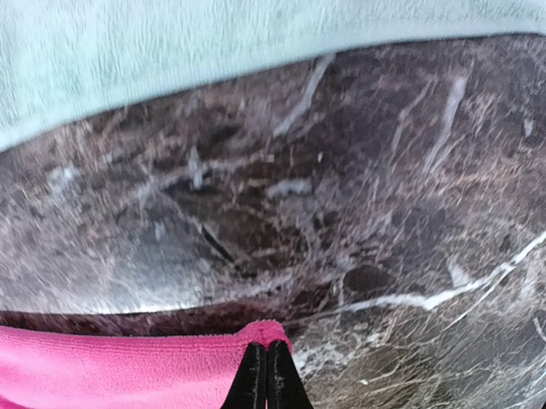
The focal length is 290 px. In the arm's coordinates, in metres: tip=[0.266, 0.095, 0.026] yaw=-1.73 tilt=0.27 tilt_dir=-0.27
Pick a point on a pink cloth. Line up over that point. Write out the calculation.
Pink cloth: at (49, 371)
Where the gripper would land: (265, 334)
Gap right in the picture ≈ -0.112 m
Gap up in the picture ≈ -0.034 m
Picture right, in the arm's axes = (cos(yaw), sin(yaw)) = (cos(-1.73), sin(-1.73)) = (-0.159, -0.987)
Picture up, in the arm's axes = (-sin(yaw), cos(yaw)) = (0.987, -0.159)
Move = gap right × picture right + gap up × picture up = -0.112 × (-0.159, -0.987) + (-0.034) × (0.987, -0.159) = (-0.016, 0.116) m
Target = tip + move = (0.266, 0.095) + (-0.016, 0.116) = (0.250, 0.211) m
Distance to move = √((-0.016)² + 0.116²) = 0.117 m
Lined up before the move (within 0.02 m)? 0.117 ≥ 0.02, so no
